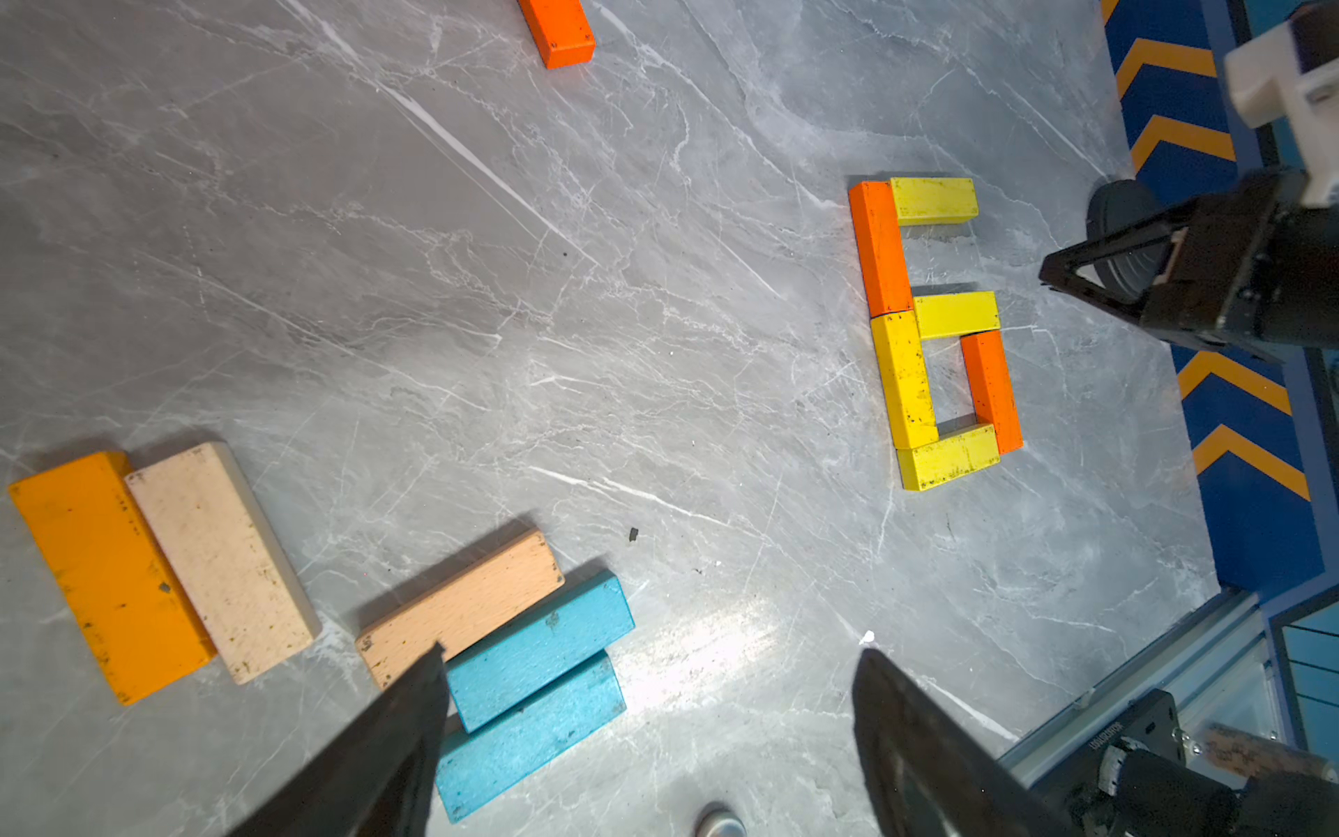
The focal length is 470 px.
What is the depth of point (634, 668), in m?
0.259
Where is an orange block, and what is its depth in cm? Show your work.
Position in the image: (872, 196)
Edge pixels: (868, 182), (892, 312)
Size in pixels = √((892 − 868)² + (312 − 182)²) = 132 px
Physical size ≈ 8.9 cm
Depth = focal length × physical size / size in pixels = 470 × 8.9 / 132 = 31.7 cm
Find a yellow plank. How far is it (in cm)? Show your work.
Position in the image: (899, 353)
Edge pixels: (892, 313), (917, 446)
Size in pixels = √((917 − 892)² + (446 − 313)²) = 135 px
Physical size ≈ 9.0 cm
Depth = focal length × physical size / size in pixels = 470 × 9.0 / 135 = 31.3 cm
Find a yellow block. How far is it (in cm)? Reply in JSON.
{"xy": [932, 199], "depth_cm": 35.6}
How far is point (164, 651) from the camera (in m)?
0.180
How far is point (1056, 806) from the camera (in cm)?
37.4
